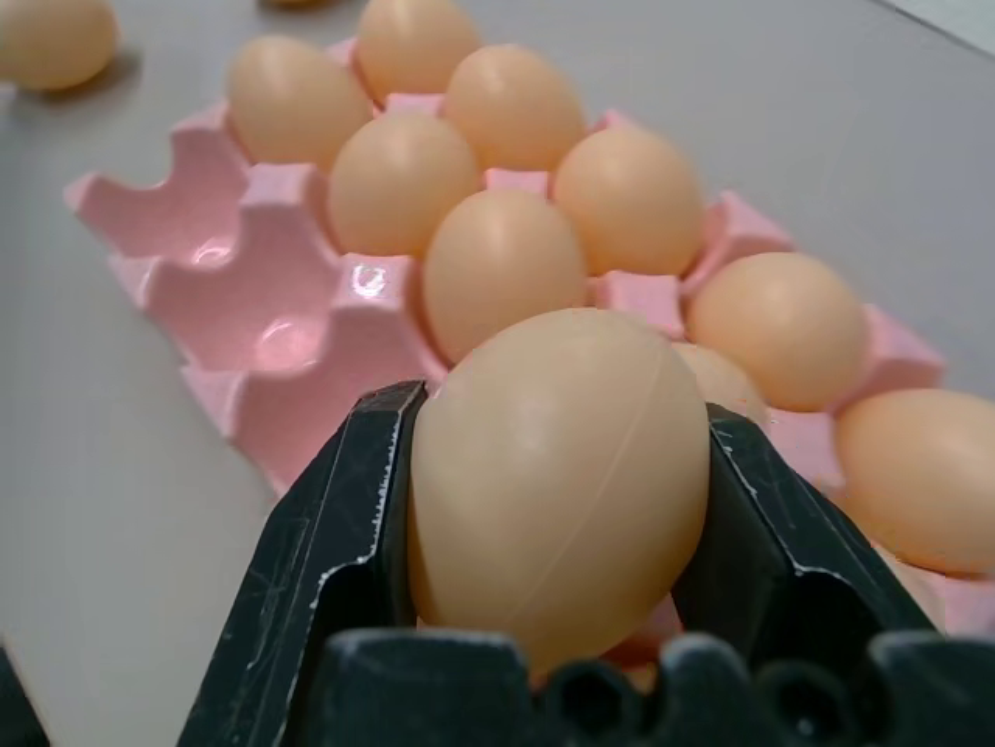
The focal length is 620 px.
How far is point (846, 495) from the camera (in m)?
0.132
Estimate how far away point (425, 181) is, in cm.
15.4
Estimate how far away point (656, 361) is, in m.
0.076
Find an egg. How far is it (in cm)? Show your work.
Pixel: (562, 442)
Endpoints: (412, 490), (706, 490)
Size in pixels = 706 - 412 = 294 px
Real size ≈ 3.5 cm
Depth = focal length * real size / size in pixels = 620 * 3.5 / 294 = 7.4 cm
